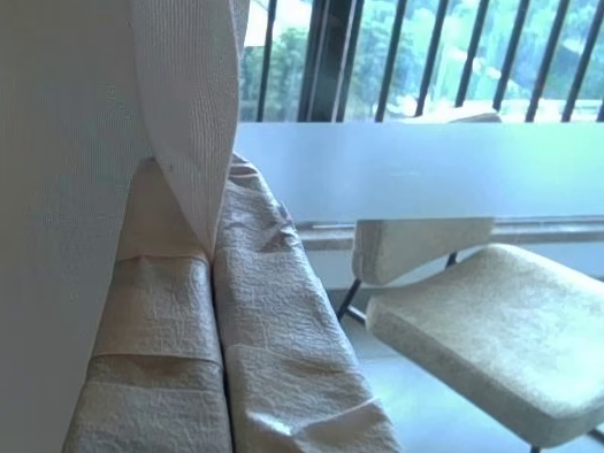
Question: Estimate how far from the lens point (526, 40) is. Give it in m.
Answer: Approximately 2.295 metres

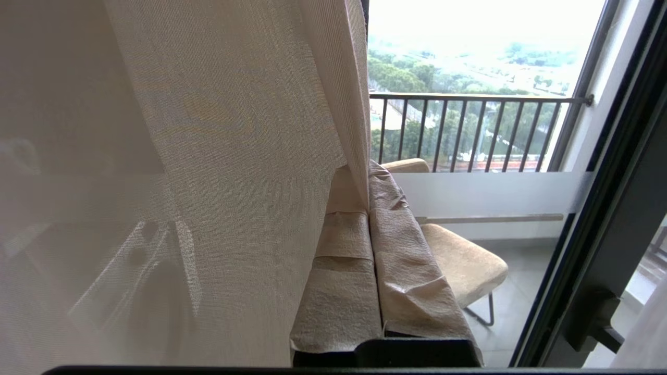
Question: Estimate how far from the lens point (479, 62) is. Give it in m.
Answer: Approximately 1.893 metres

